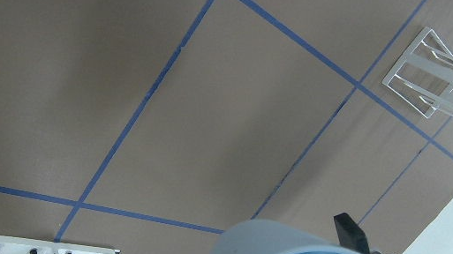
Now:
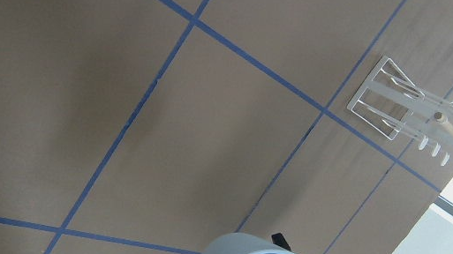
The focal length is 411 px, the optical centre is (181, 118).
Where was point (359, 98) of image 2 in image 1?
[396, 72]
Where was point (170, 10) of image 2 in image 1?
out of view
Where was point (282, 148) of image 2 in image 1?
[310, 124]
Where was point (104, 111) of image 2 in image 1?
[124, 80]
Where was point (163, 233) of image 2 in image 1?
[184, 209]
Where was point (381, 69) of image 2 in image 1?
[421, 41]
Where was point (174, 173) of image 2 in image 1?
[196, 148]
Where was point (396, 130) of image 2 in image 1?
[434, 108]
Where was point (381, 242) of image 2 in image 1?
[408, 225]
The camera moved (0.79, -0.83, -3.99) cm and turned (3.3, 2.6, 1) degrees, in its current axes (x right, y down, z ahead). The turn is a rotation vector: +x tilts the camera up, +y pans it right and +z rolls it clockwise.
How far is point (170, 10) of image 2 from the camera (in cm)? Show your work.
Same point in image 1: out of view, so can't triangulate
Depth ≈ 57.8 cm
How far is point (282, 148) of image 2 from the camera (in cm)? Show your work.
Same point in image 1: (310, 124)
Lens distortion: small
With the camera's turn undone = (310, 124) rotated by (-3.3, -2.6, -1) degrees = (290, 145)
Disparity in x = 290 − 282 = 8 px, too small to triangulate
Depth ≈ 84.6 cm
